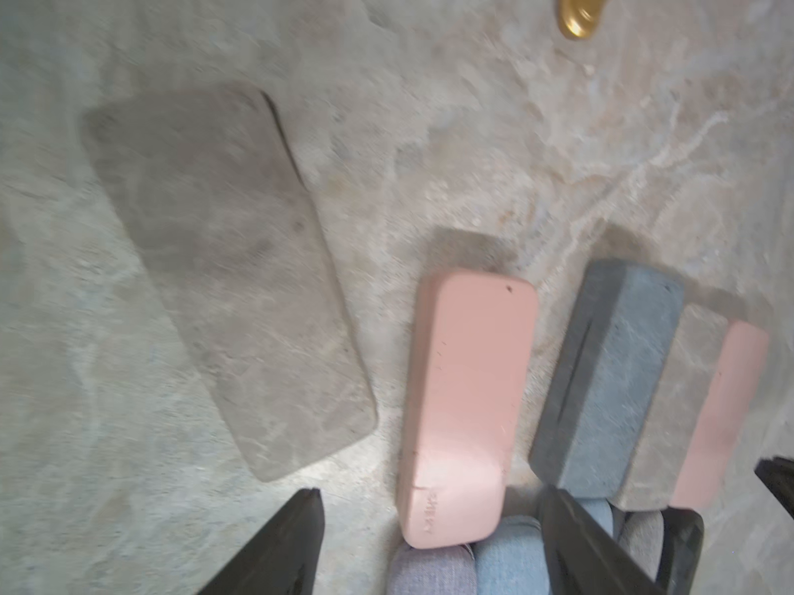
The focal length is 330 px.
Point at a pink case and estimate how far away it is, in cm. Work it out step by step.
Pixel: (460, 402)
Edges: (440, 547), (482, 272)
Apparent size = sqrt((482 - 440)**2 + (547 - 272)**2) = 278 px
Physical size ~ 16.3 cm
Depth = focal length * physical size / apparent size = 330 * 16.3 / 278 = 19.3 cm
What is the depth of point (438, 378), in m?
0.184
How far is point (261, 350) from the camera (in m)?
0.149
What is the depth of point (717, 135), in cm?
26.7
